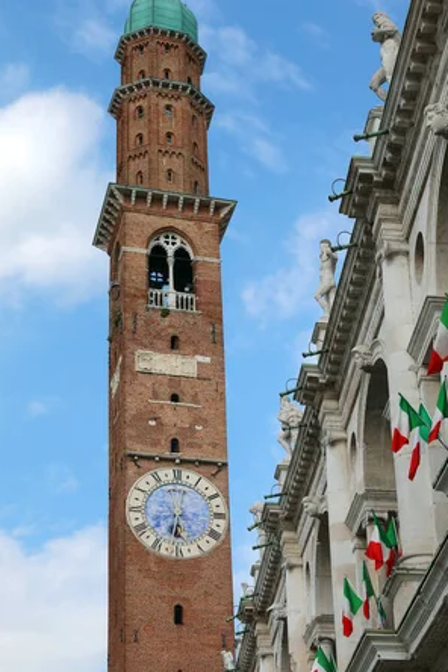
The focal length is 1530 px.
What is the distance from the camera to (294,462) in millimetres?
41249

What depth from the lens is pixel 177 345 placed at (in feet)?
262

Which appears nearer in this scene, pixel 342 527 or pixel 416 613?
pixel 416 613

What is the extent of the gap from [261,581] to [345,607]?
14.1m

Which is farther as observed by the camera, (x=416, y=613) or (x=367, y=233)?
(x=367, y=233)

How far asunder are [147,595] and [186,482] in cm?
620

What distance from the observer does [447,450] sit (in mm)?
27029

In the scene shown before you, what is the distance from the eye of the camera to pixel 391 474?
3442 cm

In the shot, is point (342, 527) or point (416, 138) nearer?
point (416, 138)

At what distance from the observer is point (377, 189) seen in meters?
30.8

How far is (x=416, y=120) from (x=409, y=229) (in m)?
2.40

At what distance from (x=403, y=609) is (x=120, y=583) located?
156ft

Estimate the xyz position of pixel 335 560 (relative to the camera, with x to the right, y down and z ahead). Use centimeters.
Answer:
(259, 524, 3572)

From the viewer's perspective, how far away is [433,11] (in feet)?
88.5

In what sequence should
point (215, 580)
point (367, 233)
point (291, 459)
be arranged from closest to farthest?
point (367, 233) → point (291, 459) → point (215, 580)

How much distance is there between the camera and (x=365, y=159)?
30.9m

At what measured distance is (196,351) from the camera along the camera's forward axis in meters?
80.0

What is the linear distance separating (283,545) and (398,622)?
52.7ft

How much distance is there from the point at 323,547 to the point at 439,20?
57.3 ft

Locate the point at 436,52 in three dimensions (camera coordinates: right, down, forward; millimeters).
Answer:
(3840, -5125, 27511)

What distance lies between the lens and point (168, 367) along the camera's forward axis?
260 ft

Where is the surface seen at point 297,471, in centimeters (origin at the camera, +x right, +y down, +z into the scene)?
(199, 367, 4150)

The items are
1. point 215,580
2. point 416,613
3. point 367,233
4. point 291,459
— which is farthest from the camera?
point 215,580
